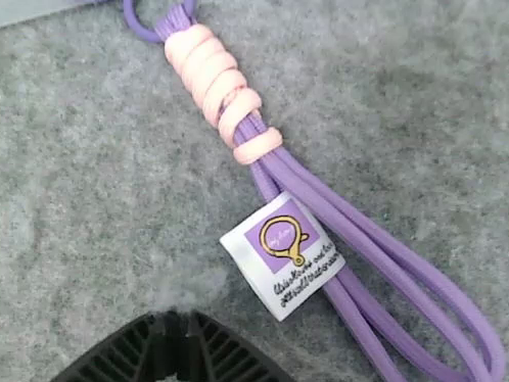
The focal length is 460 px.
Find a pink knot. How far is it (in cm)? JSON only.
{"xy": [216, 72], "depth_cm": 13.7}
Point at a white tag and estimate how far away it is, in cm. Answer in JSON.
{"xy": [282, 256], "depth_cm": 13.0}
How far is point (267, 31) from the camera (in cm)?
14.8
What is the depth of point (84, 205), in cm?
13.8
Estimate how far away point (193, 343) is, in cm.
11.7
